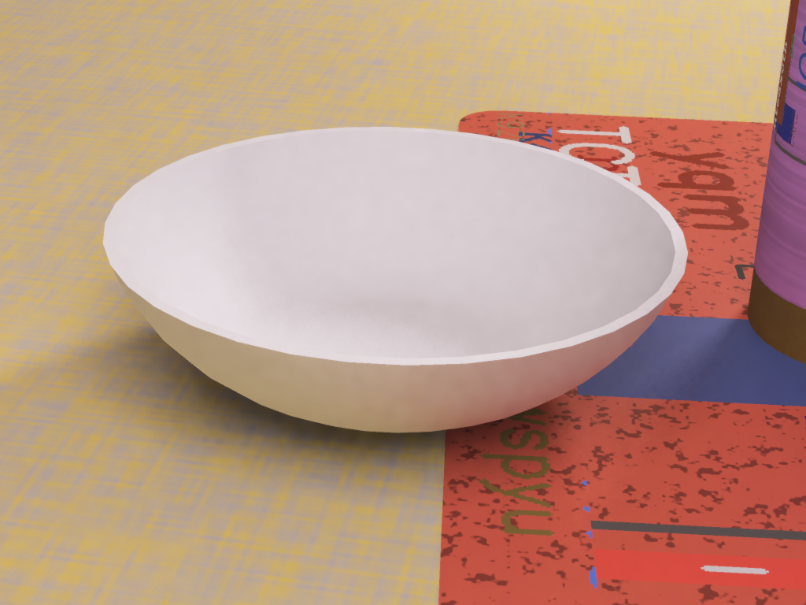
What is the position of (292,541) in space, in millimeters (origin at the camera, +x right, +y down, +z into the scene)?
(-23, 51, 352)

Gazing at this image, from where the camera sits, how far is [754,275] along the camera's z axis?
0.448 m

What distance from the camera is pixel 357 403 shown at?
0.355 m

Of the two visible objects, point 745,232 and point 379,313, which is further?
point 745,232

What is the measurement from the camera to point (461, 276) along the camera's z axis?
0.455 meters

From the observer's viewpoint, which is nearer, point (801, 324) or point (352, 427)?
point (352, 427)

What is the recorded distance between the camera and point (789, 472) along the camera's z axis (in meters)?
0.383

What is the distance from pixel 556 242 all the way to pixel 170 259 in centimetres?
10.4

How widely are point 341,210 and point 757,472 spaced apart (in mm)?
143

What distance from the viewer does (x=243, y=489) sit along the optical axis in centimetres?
36.9

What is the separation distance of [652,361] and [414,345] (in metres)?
0.062

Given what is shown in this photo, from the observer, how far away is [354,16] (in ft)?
2.296

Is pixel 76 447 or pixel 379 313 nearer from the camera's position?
pixel 76 447

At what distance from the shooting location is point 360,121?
1.917 ft

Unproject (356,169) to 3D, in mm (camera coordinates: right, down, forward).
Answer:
(-13, -37, 466)

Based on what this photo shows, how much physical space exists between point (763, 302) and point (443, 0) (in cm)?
32.4

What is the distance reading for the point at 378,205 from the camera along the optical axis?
1.526 feet

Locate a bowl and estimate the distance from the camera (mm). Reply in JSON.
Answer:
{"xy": [394, 272], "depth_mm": 457}
